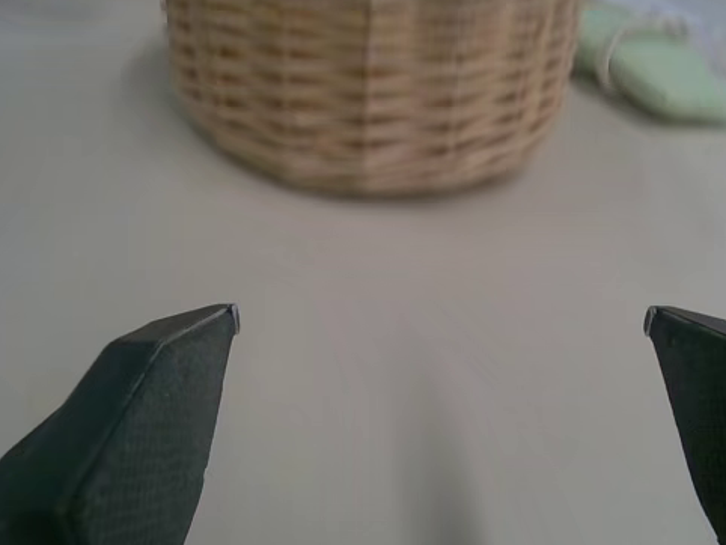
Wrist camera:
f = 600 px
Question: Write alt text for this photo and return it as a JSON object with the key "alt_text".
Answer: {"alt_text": "Wrist-camera view of two dark gripper fingers over a pale surface, with a woven wicker basket and a light green object with a pale loop behind."}

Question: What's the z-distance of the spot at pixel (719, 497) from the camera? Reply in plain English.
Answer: The spot at pixel (719, 497) lies at roughly 8 cm from the camera.

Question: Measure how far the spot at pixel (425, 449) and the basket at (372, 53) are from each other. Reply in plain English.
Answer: The spot at pixel (425, 449) and the basket at (372, 53) sit about 15 cm from each other.

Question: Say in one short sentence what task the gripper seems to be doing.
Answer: The open, empty gripper seems to be approaching items on a table, perhaps to pick something up or place it in the basket.

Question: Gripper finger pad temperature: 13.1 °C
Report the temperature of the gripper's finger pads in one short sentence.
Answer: The gripper's finger pads are at 13.1 °C.

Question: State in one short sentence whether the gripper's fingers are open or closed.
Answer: The gripper's fingers are wide open.

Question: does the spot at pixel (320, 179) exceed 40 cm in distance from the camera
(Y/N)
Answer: N.

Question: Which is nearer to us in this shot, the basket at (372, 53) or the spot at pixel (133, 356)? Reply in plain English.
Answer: Between the basket at (372, 53) and the spot at pixel (133, 356), the one that comes first in depth is the spot at pixel (133, 356).

